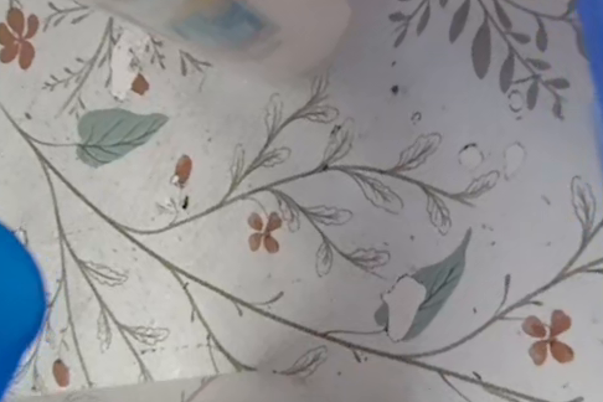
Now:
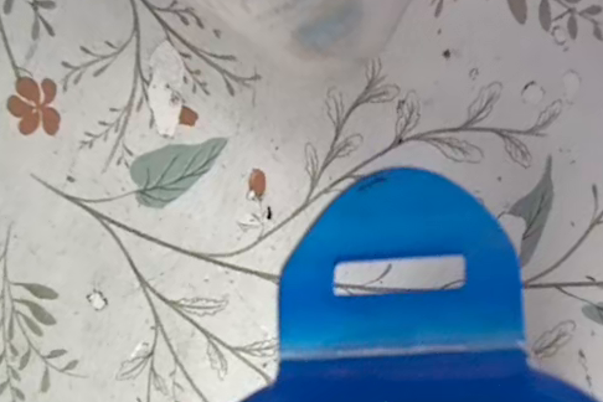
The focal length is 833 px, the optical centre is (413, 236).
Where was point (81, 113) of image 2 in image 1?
[52, 55]
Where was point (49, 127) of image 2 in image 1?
[23, 61]
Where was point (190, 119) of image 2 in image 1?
[141, 88]
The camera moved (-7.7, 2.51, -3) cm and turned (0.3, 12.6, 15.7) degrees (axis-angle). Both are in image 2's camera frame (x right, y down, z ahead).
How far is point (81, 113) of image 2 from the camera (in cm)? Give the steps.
Match in image 1: (52, 55)
Lens distortion: small, but non-square pixels can throw off triangulation
Estimated depth: about 26.9 cm
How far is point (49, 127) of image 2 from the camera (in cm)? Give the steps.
Match in image 1: (23, 61)
Lens distortion: small, but non-square pixels can throw off triangulation
Estimated depth: about 27.0 cm
